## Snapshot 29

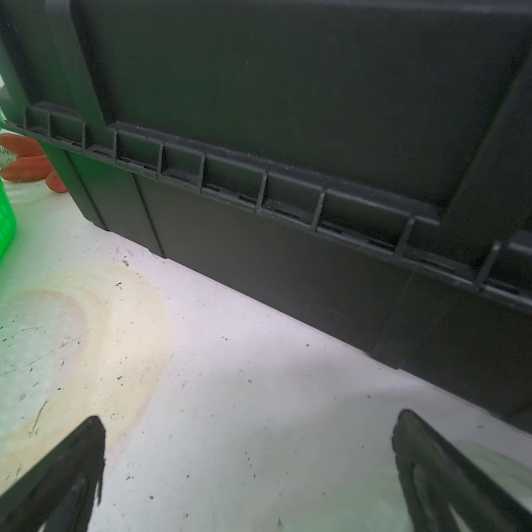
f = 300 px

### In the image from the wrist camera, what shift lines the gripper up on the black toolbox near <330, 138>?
Shift 31 mm right and 76 mm up.

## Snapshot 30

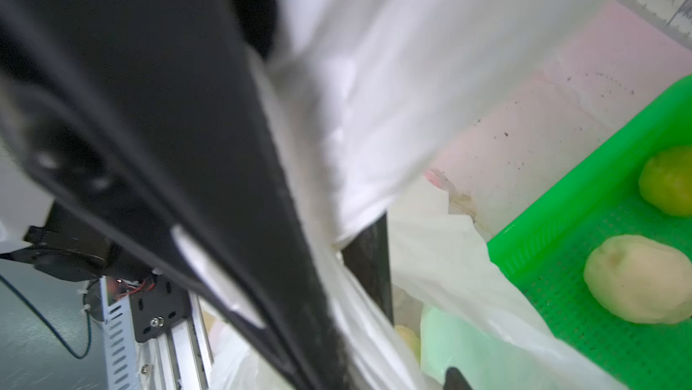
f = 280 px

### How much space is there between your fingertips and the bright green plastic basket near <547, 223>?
That's about 215 mm.

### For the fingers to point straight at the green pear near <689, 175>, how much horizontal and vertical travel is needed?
Move 279 mm right and 12 mm up to align with the green pear near <689, 175>.

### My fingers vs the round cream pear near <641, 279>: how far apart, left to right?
211 mm right or so.

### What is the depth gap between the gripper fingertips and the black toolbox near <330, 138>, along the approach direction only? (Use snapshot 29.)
57 mm along the approach axis.

